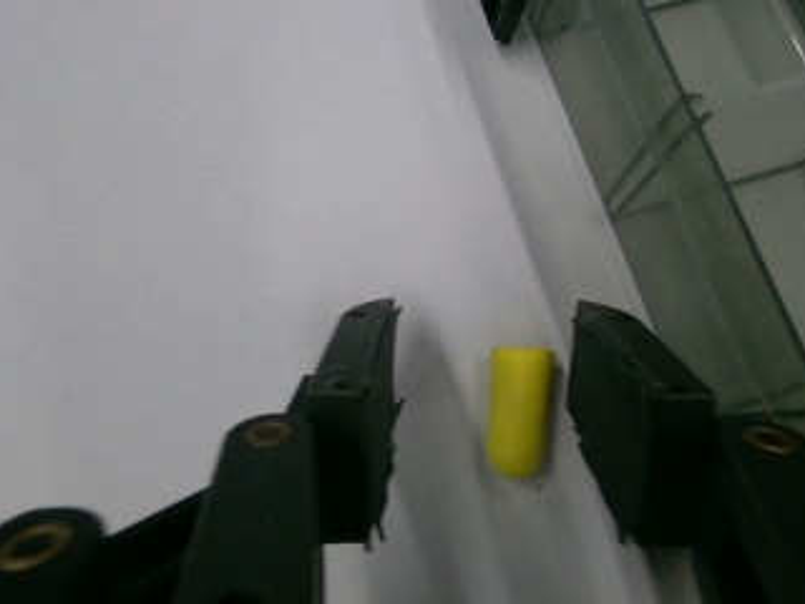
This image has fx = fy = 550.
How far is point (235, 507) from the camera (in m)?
0.054
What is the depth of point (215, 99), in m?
0.128
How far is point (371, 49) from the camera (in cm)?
13.1
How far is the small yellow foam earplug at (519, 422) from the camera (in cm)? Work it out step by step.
Real span ~ 2.4 cm
Edge pixels: (516, 479), (524, 348)
Span in the image = sqrt((524 - 516)**2 + (479 - 348)**2) = 131 px
Depth = focal length * real span / span in the image = 550 * 2.4 / 131 = 10.1 cm
